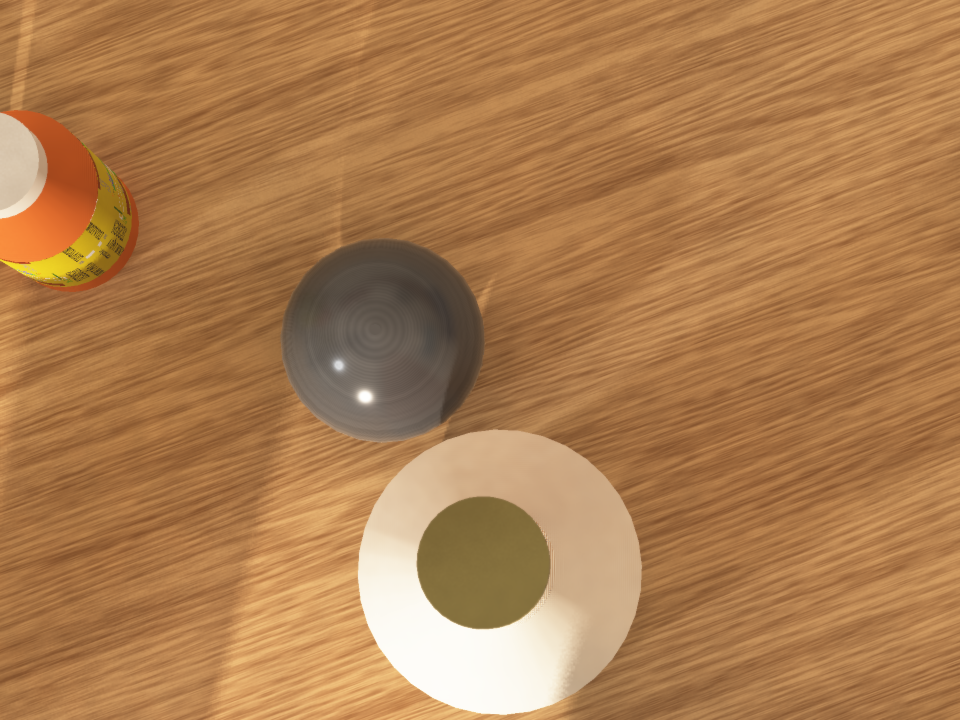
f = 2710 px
I'd like to know how much farther the ball at pixel (382, 340) is than the bottle at pixel (499, 572) from where the camera is.
From the viewpoint, the ball at pixel (382, 340) is farther than the bottle at pixel (499, 572) by approximately 0.242 m.
I'd like to know how much farther point (134, 464) is than point (25, 161) from where the camera is.
From the viewpoint, point (134, 464) is farther than point (25, 161) by approximately 0.122 m.
How far off is point (409, 257) from whoever took this picture?
The distance between the lens and point (409, 257) is 0.868 m.
So how far is the ball at pixel (382, 340) from point (389, 400)?
The distance separating the ball at pixel (382, 340) and point (389, 400) is roughly 0.020 m.
How far from the bottle at pixel (499, 572) is point (573, 44)?
Taking depth into account, point (573, 44) and the bottle at pixel (499, 572) are 0.354 m apart.
In this picture, how far from the camera is point (714, 304)?
The depth of point (714, 304) is 0.917 m.
